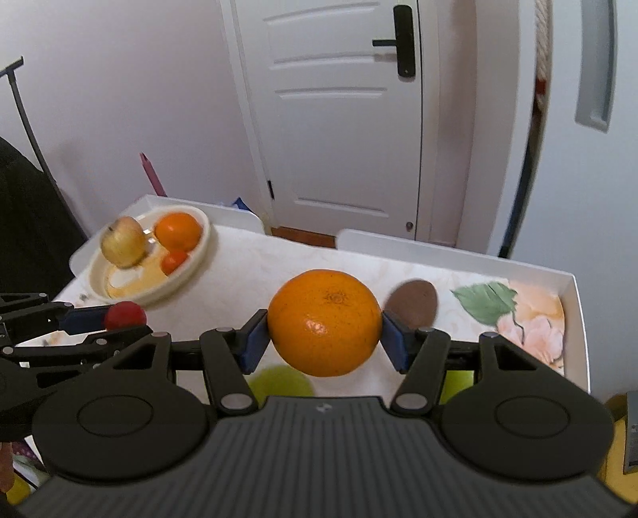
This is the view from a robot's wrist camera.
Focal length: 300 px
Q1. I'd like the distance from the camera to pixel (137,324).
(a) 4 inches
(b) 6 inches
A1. b

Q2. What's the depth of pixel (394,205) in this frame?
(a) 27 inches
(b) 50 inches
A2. b

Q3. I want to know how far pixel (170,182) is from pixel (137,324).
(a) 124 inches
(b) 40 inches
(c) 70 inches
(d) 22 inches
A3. b

